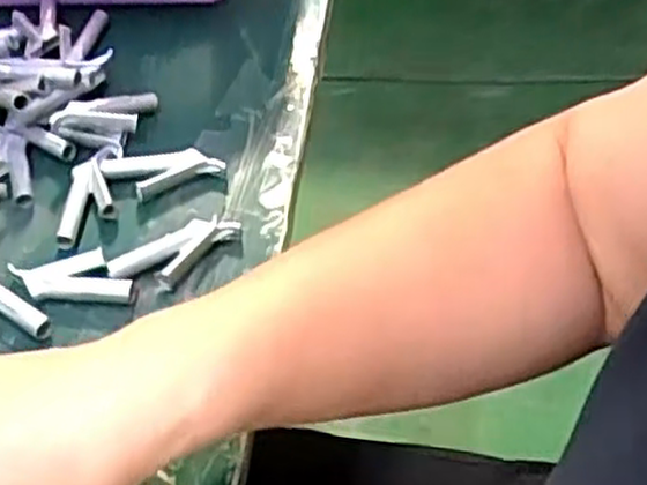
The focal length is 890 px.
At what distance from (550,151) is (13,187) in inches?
10.67

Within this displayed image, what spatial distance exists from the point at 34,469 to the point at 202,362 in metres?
0.063

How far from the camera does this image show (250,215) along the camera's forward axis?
44.3cm

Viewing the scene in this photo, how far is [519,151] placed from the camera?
355 mm

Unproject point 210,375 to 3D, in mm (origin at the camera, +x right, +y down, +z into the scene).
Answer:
(-38, 44, 302)

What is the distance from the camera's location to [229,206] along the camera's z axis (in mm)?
447

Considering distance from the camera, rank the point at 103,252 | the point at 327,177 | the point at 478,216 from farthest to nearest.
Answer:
the point at 327,177 → the point at 103,252 → the point at 478,216

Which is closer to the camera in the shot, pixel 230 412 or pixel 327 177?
pixel 230 412

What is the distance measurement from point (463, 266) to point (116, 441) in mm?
139

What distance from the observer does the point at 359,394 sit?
331 millimetres

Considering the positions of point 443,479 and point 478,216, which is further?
point 443,479

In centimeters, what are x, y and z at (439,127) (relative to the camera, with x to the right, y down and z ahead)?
(18.3, -18.4, 142.3)

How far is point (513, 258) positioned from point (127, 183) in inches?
8.34

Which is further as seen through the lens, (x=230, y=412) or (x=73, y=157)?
(x=73, y=157)

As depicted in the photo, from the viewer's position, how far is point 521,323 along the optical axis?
0.342m

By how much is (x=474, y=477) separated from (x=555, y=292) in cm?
22.4

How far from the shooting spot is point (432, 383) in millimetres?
344

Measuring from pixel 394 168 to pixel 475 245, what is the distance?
1116mm

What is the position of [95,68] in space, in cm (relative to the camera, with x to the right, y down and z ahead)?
(-13.3, -10.1, 50.6)

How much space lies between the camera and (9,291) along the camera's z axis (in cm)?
40.8

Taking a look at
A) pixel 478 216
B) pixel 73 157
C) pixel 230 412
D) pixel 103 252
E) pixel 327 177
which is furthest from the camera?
pixel 327 177

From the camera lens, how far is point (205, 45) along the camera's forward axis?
1.833 feet

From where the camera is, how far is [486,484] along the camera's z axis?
1.745ft
